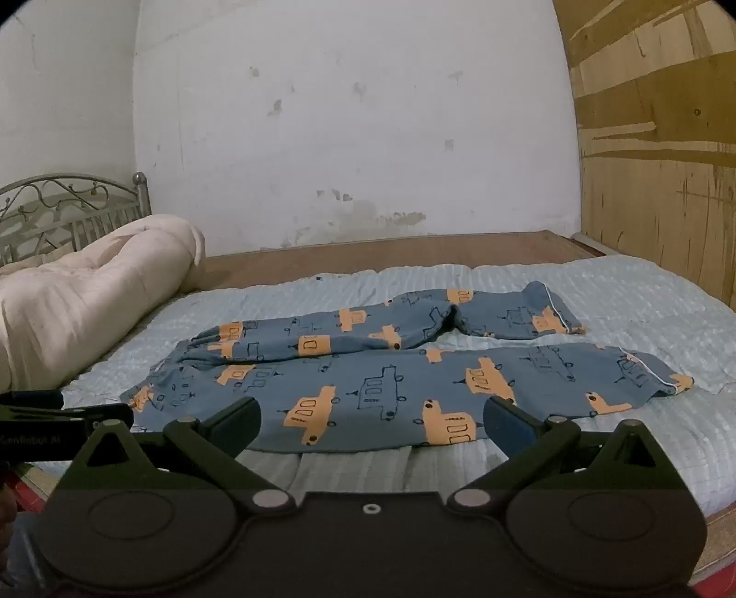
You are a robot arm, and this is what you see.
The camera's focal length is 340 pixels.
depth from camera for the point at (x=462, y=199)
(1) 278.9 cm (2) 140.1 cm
(2)
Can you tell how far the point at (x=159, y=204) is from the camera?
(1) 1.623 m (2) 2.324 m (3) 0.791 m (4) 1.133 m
(1)
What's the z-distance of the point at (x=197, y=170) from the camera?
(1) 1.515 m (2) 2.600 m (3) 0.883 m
(1)
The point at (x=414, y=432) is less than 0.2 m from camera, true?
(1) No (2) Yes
(1)
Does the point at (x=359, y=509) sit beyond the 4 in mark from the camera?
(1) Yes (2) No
(2)
